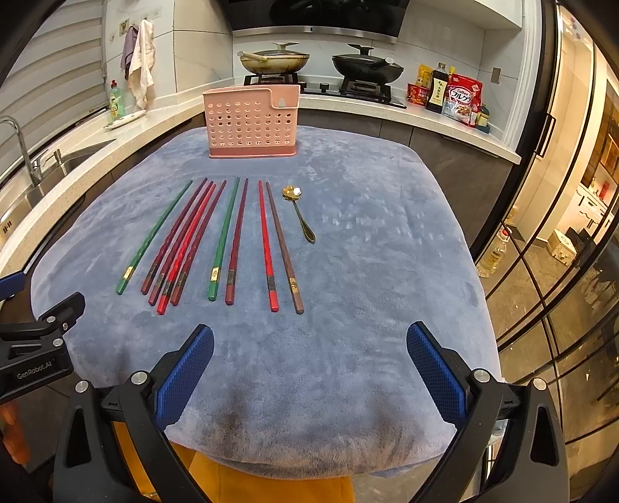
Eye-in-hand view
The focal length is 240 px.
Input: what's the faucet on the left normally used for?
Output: It's used to run water into the sink for washing.
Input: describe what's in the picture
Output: A kitchen with red, green and brown chopsticks, a gold spoon and a pink basket laid out on a blue-grey covered surface, with pans on a stove behind and black gripper jaws in front.
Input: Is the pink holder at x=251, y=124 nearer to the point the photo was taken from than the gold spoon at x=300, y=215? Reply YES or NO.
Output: NO
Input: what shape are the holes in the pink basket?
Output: small and round
